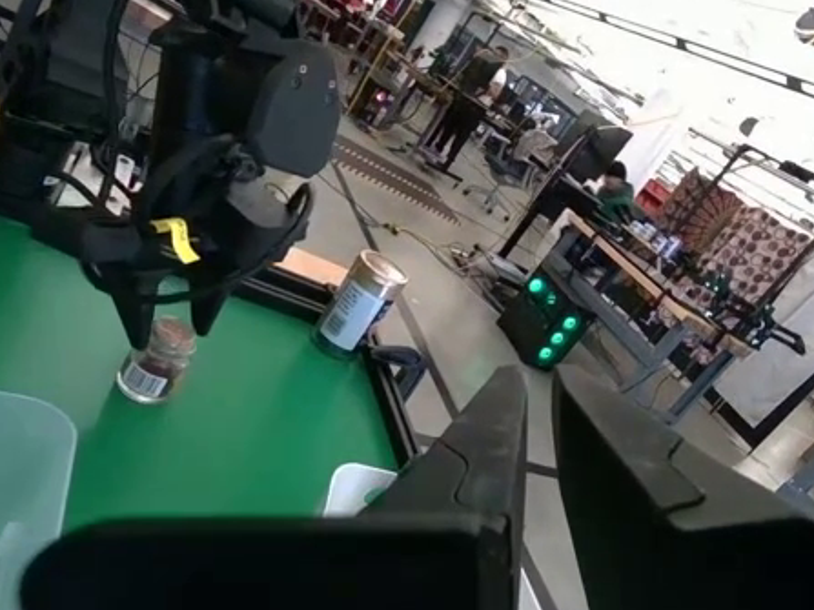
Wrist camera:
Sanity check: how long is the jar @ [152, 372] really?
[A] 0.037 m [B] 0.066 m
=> [B]
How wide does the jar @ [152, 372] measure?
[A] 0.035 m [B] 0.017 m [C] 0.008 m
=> [A]
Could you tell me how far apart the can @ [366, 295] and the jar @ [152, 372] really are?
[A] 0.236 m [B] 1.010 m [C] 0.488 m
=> [A]
